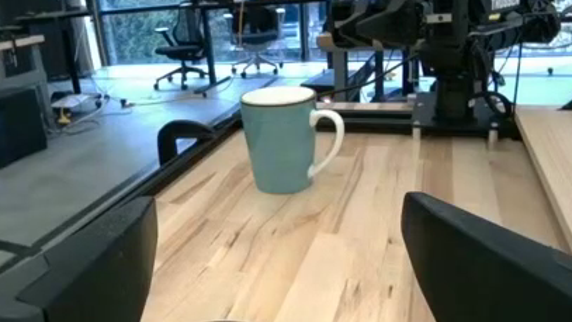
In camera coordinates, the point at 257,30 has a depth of 4.66 metres.
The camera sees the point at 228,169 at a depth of 0.65 metres.
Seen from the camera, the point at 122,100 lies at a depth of 4.50 metres.
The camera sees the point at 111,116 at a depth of 4.18 metres.
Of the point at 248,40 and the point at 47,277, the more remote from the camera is the point at 248,40.
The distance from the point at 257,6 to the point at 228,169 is 3.77 metres.
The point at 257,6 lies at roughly 4.13 metres from the camera.
